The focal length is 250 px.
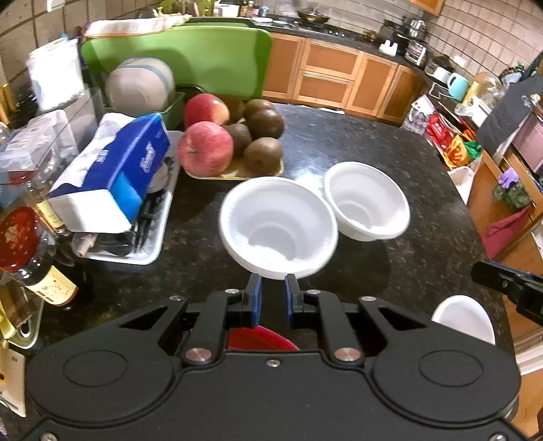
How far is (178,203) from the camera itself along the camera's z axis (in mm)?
354

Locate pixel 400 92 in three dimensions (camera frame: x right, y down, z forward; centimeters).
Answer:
(146.1, -149.4, 238.3)

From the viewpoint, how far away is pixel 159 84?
358 mm

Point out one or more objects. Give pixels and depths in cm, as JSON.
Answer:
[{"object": "red plate", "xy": [261, 339], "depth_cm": 24.0}, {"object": "white dish", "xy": [463, 319], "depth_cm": 26.1}, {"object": "tissue pack", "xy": [112, 173], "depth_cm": 21.9}]

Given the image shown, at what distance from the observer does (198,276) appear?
0.295 meters

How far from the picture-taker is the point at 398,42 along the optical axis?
6.712 ft

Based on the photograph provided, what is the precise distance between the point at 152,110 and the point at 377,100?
111.51 inches

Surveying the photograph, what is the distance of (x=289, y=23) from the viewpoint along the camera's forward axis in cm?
201.2

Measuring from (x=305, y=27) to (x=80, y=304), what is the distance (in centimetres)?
282.0

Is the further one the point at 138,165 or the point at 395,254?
the point at 395,254

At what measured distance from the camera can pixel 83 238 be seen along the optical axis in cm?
25.2

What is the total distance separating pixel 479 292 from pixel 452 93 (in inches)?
86.40

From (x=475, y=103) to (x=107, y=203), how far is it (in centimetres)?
225.4

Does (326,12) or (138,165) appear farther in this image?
(326,12)

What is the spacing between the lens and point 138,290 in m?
0.269

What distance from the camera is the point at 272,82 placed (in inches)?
93.69

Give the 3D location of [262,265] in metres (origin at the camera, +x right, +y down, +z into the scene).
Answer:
(-0.011, 0.044, 0.248)

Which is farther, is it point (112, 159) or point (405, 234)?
point (405, 234)
